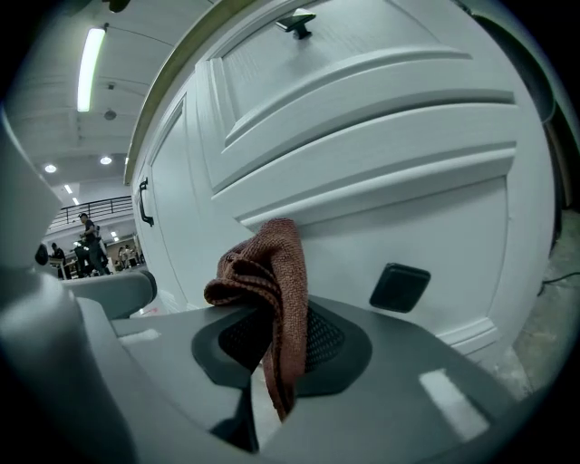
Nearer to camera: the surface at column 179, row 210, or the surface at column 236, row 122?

the surface at column 236, row 122

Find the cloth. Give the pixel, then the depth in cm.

column 268, row 276, 7.9 centimetres

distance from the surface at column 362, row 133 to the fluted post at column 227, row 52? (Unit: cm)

This photo doesn't show any fluted post.

